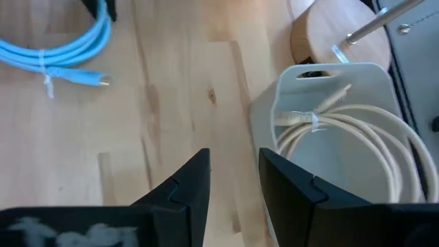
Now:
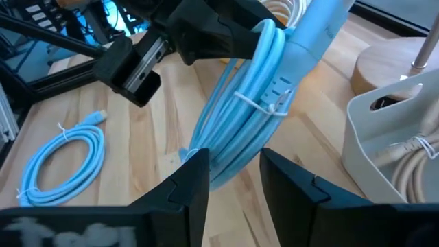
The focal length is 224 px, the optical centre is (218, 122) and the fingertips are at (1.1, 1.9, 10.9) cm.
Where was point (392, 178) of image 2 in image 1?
[279, 137]
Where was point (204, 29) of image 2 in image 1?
out of view
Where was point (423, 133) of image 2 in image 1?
[319, 110]
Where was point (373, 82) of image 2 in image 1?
[310, 40]
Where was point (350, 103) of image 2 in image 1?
[286, 71]
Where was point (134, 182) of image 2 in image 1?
out of view
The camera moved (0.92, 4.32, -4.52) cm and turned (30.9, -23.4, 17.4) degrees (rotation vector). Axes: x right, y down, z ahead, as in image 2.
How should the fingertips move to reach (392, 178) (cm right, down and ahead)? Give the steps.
Same point in image 1: (279, 137)
Lens distortion: small
Corrected for the turn = (279, 137) rotated by (-30.9, 23.4, -17.4) degrees = (454, 251)
Disparity in y = 251 − 178 = 73 px
Pixels from centre = 251 − 122 = 129 px
Depth = (focal length × move down − pixels from centre × move ahead) ÷ disparity = (224 × 4.32 − 129 × (-4.52)) ÷ 73 = (967.68 − (-583.08)) ÷ 73 = 1550.76 ÷ 73 = 21.2 cm
Right of the camera ≈ 16.8 cm
Down from the camera ≈ 5.4 cm
From the fingertips = (right, down, depth) − fingertips = (16.8, 5.4, 21.2) − (1.1, 1.9, 10.9) = (15.7, 3.5, 10.3) cm
If I closed now, would that point be between the fingertips? no
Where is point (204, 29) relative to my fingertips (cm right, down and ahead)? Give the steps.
Same point in image 1: out of view, so can't triangulate
Estimated depth ≈ 15.2 cm
Right of the camera = (x − centre x) × depth ÷ focal length = (204 − 218) × 15.2 ÷ 224 = -0.9 cm
Down from the camera = (y − centre y) × depth ÷ focal length = (29 − 122) × 15.2 ÷ 224 = -6.3 cm
From the fingertips = (right, down, depth) − fingertips = (-0.9, -6.3, 15.2) − (1.1, 1.9, 10.9) = (-2.0, -8.2, 4.3) cm
If I closed now, would that point be between the fingertips? no
